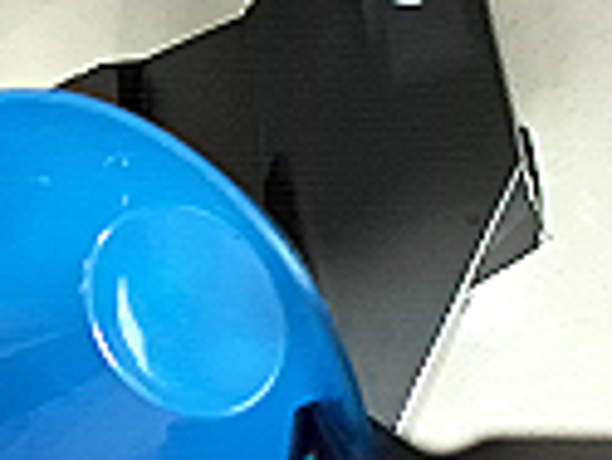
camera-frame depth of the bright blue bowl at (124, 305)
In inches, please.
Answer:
7.2
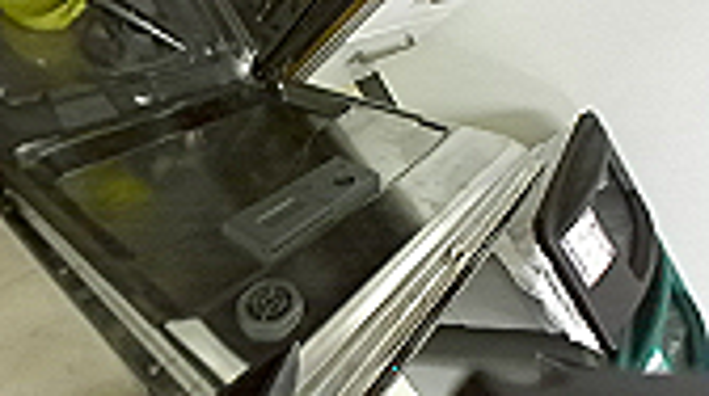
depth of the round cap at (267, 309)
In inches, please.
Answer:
11.9
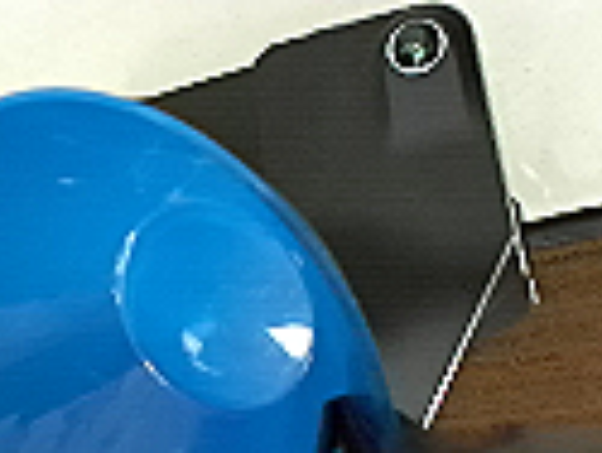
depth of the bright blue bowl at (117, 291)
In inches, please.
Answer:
7.8
